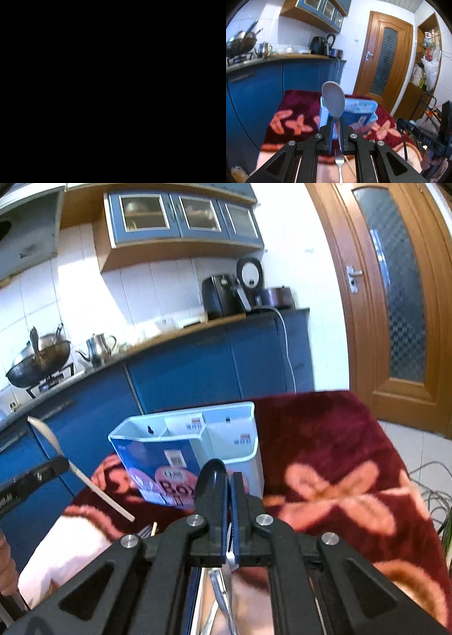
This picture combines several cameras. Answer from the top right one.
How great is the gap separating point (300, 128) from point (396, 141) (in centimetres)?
38.0

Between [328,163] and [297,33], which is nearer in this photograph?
[328,163]

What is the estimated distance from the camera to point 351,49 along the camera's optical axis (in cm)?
138.6

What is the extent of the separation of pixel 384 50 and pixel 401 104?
3.154 ft

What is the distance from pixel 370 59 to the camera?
51.83 inches

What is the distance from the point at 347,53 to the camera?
1.44m

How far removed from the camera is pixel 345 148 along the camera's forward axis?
0.213 ft

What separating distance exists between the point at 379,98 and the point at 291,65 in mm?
1493

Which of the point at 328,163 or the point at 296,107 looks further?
the point at 296,107

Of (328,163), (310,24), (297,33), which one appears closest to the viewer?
(328,163)

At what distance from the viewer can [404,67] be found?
1114 millimetres

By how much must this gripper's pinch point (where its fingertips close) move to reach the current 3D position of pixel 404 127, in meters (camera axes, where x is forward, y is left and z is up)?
(0.024, -0.163, -0.041)

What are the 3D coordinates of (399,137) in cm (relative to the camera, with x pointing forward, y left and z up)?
(28.1, -27.5, -18.0)

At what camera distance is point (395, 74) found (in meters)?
1.24

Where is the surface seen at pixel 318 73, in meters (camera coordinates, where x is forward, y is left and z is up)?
(0.889, 0.197, 0.245)

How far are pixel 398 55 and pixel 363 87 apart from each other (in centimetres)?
90.0

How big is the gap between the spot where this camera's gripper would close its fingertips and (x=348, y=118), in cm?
9.3

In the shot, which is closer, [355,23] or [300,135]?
[300,135]

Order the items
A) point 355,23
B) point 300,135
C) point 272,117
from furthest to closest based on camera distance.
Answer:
point 355,23 > point 272,117 > point 300,135

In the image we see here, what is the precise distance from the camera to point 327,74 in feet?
3.63

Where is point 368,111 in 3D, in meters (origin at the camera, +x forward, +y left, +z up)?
(0.223, -0.086, -0.042)

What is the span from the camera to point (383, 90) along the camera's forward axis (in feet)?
4.67

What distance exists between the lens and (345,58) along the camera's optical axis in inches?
58.63

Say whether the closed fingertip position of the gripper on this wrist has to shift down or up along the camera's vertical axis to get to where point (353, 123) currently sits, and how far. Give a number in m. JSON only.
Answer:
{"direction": "down", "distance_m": 0.040}

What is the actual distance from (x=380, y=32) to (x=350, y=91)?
127.7 cm

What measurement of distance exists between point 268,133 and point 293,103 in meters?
0.19

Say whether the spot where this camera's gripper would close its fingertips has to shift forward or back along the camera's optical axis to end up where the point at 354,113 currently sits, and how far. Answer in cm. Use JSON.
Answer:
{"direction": "forward", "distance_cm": 8.1}
